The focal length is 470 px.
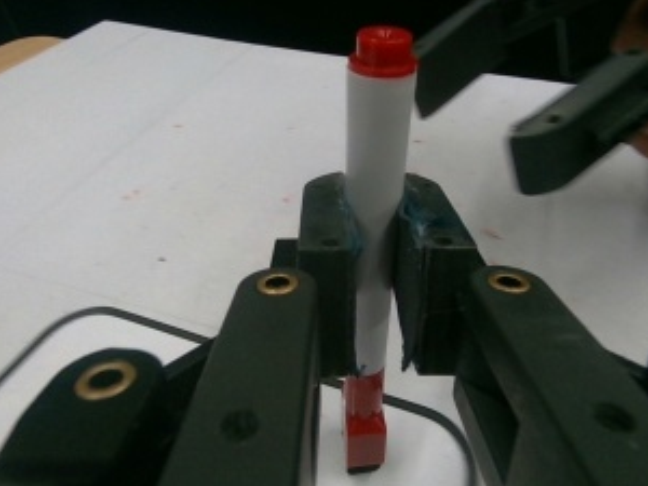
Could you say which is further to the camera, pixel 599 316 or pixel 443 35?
pixel 599 316

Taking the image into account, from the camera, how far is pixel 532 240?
221 mm

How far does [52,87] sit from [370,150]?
35.9 cm

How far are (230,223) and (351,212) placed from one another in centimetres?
16.4

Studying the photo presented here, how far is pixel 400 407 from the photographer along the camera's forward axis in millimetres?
155

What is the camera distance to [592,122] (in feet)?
0.37

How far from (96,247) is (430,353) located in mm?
196

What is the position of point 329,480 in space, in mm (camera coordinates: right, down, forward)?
(2, 71, 139)

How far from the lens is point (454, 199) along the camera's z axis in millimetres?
244

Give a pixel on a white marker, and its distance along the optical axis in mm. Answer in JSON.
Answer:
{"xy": [376, 180], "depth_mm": 72}

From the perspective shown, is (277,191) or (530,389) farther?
(277,191)

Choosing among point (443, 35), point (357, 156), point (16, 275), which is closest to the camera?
point (357, 156)

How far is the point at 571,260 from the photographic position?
211mm

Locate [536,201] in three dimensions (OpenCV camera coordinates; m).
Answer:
(0.113, -0.022, 0.243)

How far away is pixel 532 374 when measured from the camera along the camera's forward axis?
0.04 m

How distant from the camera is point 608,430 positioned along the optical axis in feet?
0.12

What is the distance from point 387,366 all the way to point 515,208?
0.12 meters

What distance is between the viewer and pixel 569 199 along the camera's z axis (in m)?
0.24
